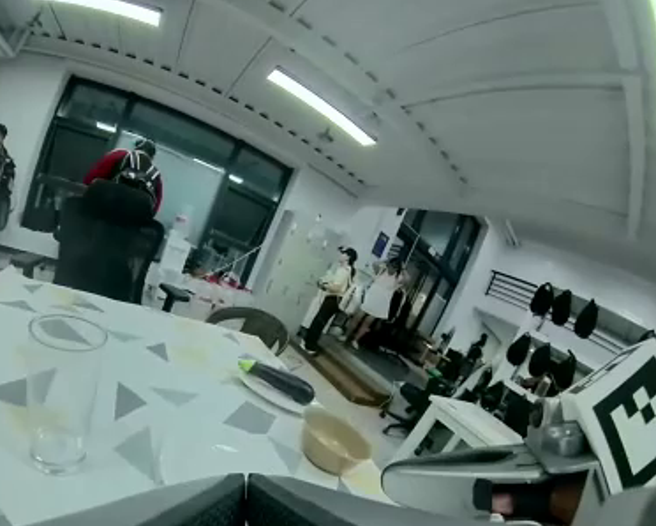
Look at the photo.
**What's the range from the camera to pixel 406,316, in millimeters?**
Roughly 5094 millimeters from the viewpoint.

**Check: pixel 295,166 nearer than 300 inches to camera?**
Yes.

